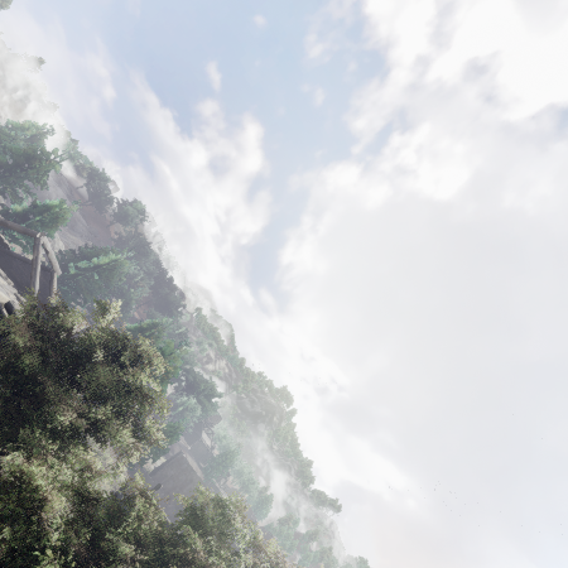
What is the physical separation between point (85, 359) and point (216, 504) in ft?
24.4

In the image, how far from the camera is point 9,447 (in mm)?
13467

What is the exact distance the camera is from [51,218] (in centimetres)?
3711

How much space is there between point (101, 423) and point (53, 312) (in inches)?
194

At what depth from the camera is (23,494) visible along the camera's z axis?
834 centimetres

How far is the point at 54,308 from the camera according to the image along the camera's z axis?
1765 cm

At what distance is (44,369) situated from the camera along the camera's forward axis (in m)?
15.3

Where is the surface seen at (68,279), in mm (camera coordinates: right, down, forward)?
(-22239, 19, 45632)

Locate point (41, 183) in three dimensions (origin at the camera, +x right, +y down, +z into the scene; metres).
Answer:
(-23.60, -9.40, 44.28)

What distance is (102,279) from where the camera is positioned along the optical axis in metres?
51.9

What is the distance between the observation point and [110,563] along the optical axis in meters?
9.33

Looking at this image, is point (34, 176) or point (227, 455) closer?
point (34, 176)

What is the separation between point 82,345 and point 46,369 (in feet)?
5.75

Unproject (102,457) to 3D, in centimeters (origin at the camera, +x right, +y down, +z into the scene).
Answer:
(-1704, 1686, 3918)

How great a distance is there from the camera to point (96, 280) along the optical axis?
4684 centimetres

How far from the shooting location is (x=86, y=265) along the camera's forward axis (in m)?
45.3

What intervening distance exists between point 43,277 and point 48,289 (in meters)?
1.02

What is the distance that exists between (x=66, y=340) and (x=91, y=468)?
762 centimetres

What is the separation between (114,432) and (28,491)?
675 centimetres
